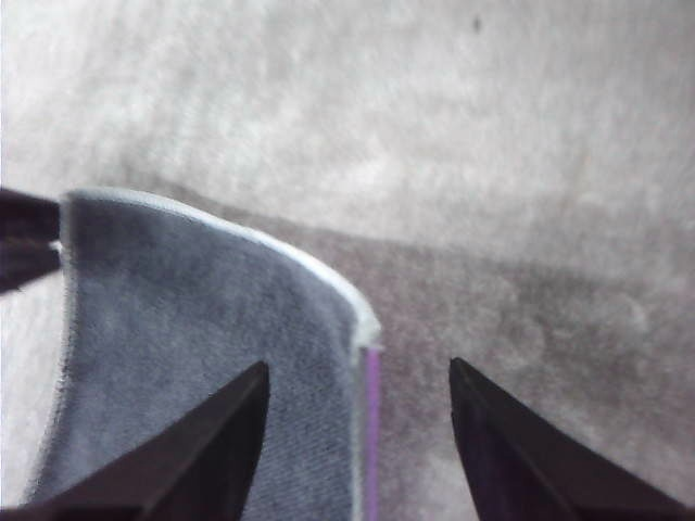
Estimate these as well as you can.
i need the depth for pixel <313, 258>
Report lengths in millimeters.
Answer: About 184 millimeters from the camera.
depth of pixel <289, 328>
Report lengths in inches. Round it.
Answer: Estimated at 7 inches.
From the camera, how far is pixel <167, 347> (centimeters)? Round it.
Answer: I'd estimate 23 centimeters.
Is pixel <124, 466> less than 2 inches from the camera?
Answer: no
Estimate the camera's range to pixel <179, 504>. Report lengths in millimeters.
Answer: Close to 75 millimeters.
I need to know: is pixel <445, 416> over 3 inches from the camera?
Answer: yes
